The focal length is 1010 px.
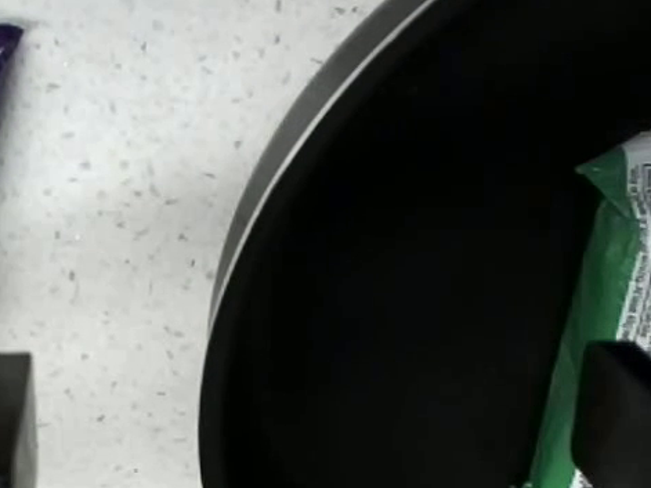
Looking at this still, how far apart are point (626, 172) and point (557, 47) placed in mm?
41

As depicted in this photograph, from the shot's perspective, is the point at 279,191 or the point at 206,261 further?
the point at 206,261

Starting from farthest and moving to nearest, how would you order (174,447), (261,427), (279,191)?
(174,447)
(261,427)
(279,191)

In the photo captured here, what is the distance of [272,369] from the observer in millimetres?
302

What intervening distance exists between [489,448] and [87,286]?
14.4cm

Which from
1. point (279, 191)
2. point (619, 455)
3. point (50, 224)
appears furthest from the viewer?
point (50, 224)

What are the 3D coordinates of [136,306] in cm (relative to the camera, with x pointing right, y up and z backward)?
(-5.7, -1.9, -30.1)

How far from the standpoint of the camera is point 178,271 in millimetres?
300

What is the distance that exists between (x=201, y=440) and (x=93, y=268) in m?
0.069

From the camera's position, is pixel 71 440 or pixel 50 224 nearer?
pixel 50 224

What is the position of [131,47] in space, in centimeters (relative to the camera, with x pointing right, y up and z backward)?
(-5.2, 5.3, -26.9)

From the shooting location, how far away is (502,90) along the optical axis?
29.3 centimetres

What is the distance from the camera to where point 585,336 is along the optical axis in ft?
1.044

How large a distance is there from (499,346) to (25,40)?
172 mm

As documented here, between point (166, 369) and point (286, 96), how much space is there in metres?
0.093

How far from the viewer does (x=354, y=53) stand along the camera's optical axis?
0.236m

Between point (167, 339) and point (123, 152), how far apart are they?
0.063m

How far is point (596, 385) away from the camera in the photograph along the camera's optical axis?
0.547ft

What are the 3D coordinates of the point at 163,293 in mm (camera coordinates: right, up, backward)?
(-49, -15, -301)

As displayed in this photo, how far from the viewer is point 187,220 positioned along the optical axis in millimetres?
293

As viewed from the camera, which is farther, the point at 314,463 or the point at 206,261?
the point at 314,463

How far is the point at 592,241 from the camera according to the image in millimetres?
314

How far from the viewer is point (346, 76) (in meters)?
0.228
